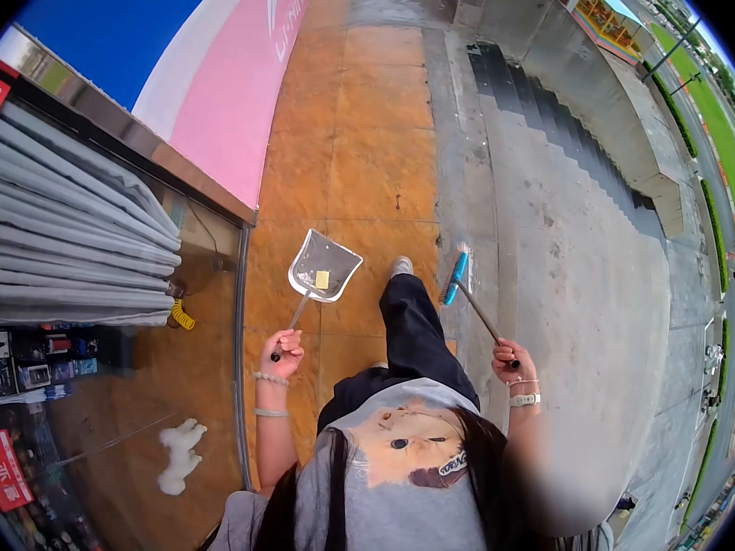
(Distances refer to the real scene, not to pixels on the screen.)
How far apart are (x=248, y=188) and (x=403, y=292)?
3.306ft

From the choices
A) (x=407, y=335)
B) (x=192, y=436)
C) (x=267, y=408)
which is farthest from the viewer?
(x=192, y=436)

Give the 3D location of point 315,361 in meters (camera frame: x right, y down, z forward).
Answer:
(-0.261, 0.431, 1.365)

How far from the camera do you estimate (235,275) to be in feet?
4.703

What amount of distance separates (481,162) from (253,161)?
4.473ft

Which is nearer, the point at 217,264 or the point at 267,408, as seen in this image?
the point at 267,408

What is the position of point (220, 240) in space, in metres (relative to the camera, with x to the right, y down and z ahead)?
(-0.763, -0.187, 1.322)

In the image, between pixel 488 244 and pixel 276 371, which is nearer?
pixel 276 371

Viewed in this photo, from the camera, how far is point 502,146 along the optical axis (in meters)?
1.593

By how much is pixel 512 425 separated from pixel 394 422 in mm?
243

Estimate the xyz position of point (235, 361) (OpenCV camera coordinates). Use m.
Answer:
(-0.733, 0.475, 1.394)

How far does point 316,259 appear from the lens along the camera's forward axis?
1215 millimetres

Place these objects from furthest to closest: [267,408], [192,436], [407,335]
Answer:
[192,436] > [407,335] > [267,408]

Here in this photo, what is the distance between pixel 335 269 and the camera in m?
1.238

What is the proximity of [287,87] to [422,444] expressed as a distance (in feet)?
6.728

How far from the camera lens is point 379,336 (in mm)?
1400

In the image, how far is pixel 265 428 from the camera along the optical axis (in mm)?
417

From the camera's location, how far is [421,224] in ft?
4.778

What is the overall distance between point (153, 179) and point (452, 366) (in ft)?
3.803

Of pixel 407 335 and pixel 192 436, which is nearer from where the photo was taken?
pixel 407 335

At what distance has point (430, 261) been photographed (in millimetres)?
1427

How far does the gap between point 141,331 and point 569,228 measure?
324.8 centimetres

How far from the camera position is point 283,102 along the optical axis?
1.542 metres
